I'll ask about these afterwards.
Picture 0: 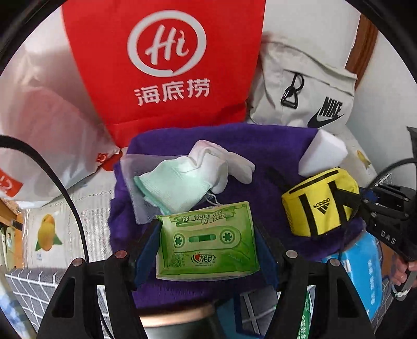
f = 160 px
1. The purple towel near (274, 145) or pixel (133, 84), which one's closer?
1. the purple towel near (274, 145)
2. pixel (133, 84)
2. pixel (133, 84)
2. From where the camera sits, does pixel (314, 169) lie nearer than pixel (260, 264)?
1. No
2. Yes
1. No
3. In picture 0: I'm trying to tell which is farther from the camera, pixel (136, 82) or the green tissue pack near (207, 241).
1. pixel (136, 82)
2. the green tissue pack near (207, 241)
1. pixel (136, 82)
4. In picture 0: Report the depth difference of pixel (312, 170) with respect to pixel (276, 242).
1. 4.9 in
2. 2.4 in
1. 4.9 in
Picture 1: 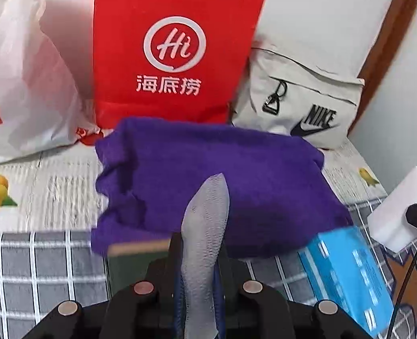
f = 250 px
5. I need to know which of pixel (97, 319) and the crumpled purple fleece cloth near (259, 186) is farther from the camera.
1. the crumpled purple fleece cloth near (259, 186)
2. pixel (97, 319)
1. the crumpled purple fleece cloth near (259, 186)
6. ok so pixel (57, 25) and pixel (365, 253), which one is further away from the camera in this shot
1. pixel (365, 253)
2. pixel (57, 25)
2. pixel (57, 25)
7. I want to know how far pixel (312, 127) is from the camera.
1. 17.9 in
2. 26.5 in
1. 17.9 in
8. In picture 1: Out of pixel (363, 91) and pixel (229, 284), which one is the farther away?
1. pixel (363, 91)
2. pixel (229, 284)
1. pixel (363, 91)
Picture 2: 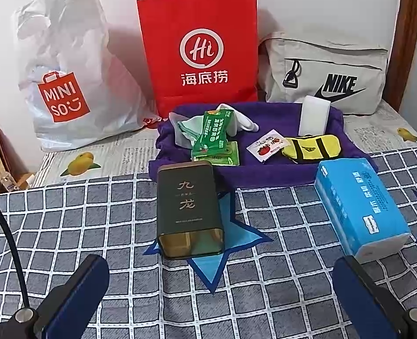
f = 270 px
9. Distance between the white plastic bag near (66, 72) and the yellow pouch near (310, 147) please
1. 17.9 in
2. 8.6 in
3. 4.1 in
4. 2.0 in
1. 17.9 in
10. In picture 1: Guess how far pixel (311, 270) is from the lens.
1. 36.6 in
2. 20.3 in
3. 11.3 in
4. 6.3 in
3. 11.3 in
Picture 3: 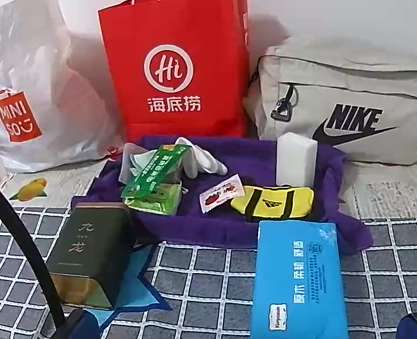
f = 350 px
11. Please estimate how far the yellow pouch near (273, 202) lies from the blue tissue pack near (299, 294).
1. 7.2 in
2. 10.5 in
1. 7.2 in
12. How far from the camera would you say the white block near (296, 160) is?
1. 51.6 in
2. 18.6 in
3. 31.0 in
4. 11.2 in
2. 18.6 in
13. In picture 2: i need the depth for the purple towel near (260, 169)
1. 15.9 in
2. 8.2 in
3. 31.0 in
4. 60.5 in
1. 15.9 in
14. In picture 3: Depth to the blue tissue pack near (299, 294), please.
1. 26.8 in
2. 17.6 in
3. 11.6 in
3. 11.6 in
